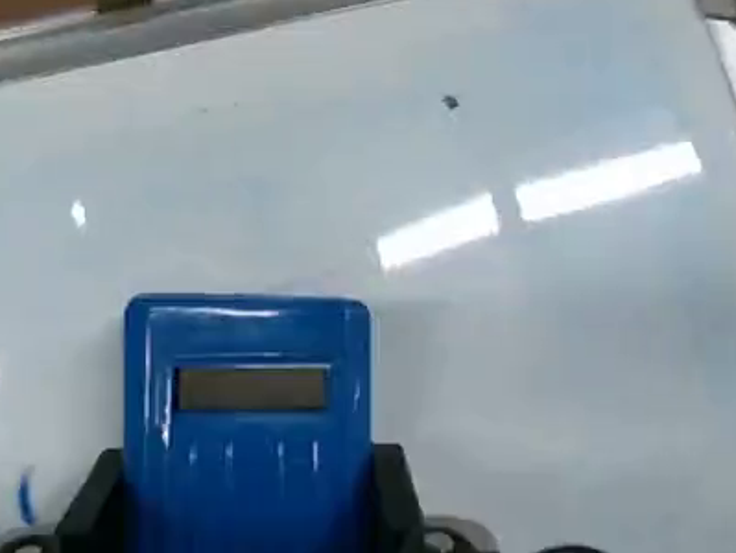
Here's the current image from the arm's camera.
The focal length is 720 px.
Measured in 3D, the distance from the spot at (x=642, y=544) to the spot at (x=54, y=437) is 15 cm.
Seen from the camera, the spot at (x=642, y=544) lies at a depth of 19 cm.
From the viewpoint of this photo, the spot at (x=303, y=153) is 19 cm away.
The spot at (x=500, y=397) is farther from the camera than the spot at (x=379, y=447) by 4 cm.
